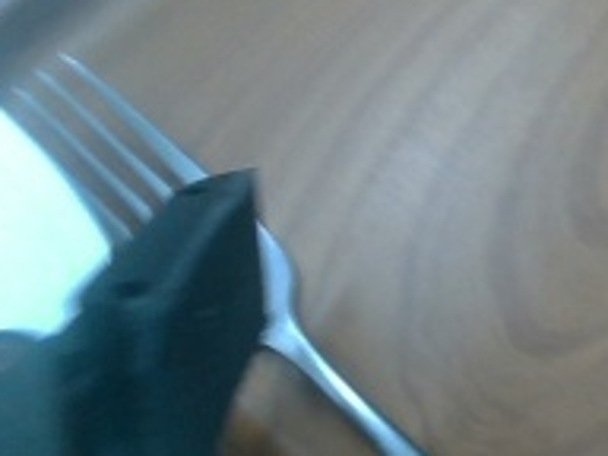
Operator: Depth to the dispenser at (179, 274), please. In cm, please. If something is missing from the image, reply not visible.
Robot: not visible
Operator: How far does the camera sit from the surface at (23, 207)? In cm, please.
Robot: 12.2
